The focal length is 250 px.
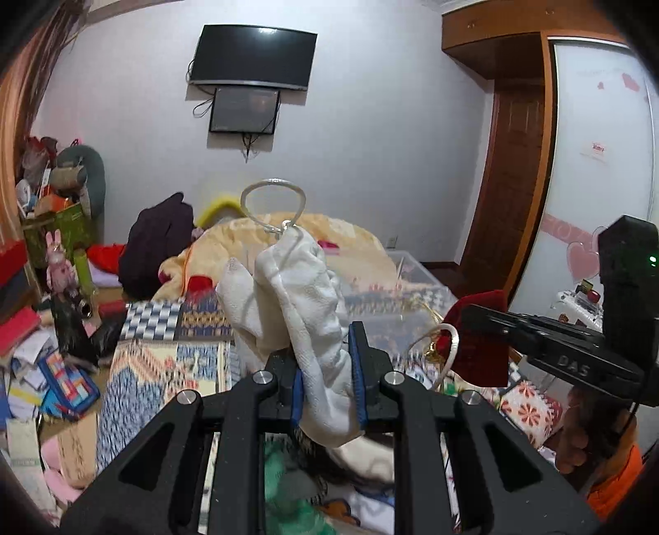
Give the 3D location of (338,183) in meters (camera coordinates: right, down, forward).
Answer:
(0.060, -0.575, 1.696)

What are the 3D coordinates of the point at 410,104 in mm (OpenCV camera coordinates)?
(613, -1234, 1582)

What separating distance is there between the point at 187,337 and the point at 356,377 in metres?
0.265

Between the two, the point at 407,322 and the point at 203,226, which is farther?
the point at 203,226

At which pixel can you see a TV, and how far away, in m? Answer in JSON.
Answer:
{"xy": [253, 55], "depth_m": 1.065}

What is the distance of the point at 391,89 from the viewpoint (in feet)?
4.881

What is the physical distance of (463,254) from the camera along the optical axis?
235.3 centimetres

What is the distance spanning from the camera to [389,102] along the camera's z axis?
153.0 centimetres

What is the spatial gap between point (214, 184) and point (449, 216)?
199.7 cm

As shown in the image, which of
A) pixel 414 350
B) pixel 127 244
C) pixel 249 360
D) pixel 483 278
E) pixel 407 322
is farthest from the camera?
pixel 483 278

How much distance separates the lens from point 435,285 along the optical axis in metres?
0.328

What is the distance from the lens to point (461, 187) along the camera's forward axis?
2084 mm

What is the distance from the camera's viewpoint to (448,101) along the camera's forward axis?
1.657 m

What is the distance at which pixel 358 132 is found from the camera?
1.574 metres

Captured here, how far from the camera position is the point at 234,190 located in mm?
1480

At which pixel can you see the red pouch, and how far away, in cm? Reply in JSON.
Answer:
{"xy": [477, 342], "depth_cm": 15.7}

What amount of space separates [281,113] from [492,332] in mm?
1630

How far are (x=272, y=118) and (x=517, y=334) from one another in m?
1.561

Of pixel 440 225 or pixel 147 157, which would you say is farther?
pixel 440 225

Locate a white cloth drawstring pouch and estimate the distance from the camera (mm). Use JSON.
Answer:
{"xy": [296, 288], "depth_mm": 95}
